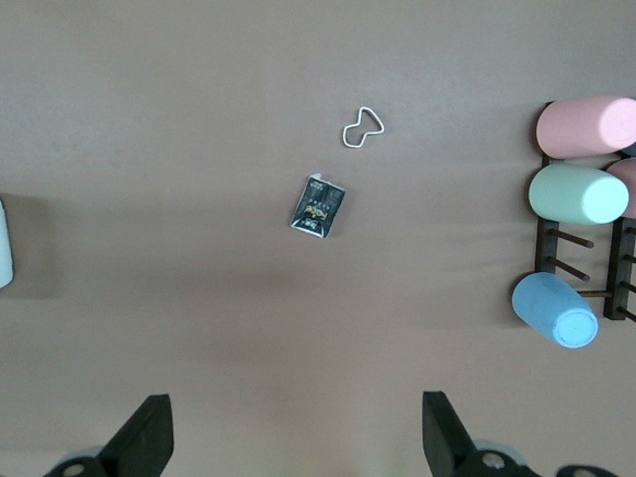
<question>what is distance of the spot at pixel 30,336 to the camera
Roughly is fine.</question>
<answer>68 cm</answer>
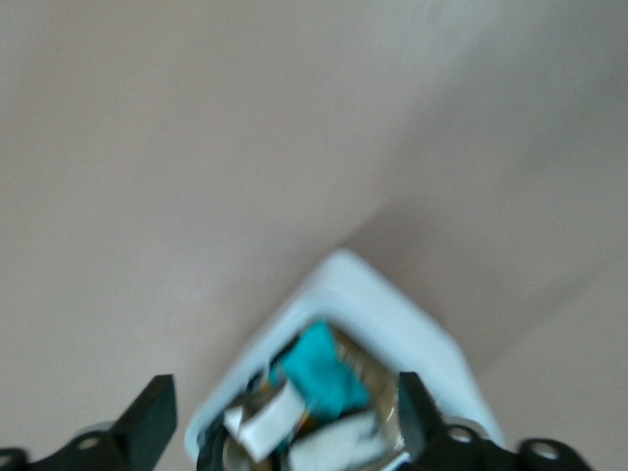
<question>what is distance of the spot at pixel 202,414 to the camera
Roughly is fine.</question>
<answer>25 cm</answer>
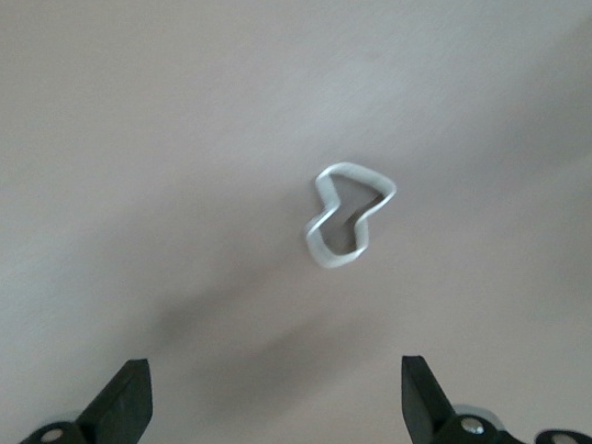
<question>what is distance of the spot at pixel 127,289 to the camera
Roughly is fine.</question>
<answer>26 cm</answer>
